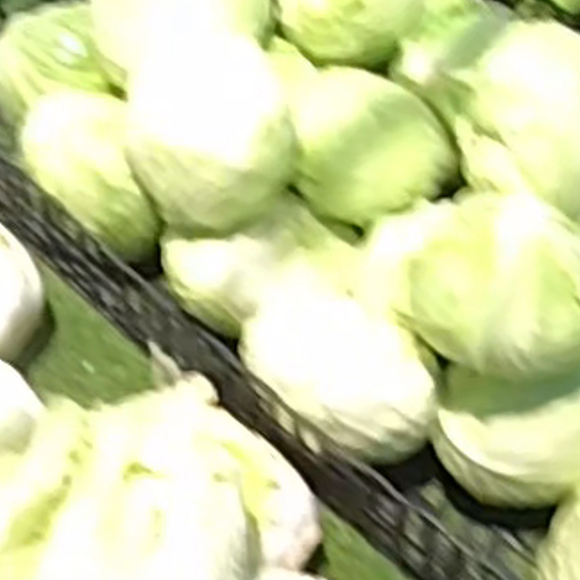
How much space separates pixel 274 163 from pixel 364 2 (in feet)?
0.536

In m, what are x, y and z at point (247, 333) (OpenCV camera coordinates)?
(-0.027, 0.029, 0.758)

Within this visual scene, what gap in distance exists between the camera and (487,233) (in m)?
0.631

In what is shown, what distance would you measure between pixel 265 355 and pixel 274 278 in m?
0.070

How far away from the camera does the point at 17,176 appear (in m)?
0.853

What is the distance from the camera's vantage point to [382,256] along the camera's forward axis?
0.773 m

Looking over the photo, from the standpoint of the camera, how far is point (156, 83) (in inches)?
29.86

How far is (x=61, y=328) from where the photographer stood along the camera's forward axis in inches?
34.19

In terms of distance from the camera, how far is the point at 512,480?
714 mm

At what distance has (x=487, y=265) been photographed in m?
0.627

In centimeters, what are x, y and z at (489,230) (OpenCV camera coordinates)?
(11.3, -3.4, 63.2)

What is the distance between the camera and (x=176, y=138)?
2.438ft

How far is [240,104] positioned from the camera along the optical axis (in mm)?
734

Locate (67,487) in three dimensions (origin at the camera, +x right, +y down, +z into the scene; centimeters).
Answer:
(-11.9, 10.6, 61.8)

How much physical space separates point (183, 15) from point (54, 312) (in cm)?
25.3
